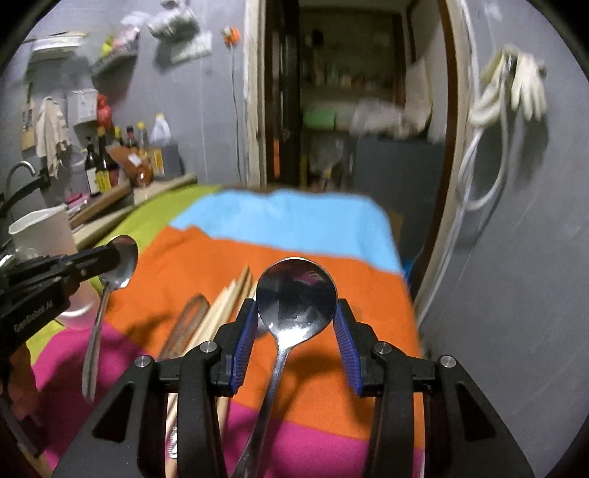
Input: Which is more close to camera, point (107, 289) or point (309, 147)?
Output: Point (107, 289) is the nearer one.
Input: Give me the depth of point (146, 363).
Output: 61 millimetres or so.
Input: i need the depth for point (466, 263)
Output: Estimated at 683 millimetres.
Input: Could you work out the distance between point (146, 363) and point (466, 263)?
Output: Approximately 956 millimetres.
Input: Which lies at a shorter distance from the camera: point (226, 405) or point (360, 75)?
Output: Point (226, 405) is nearer.
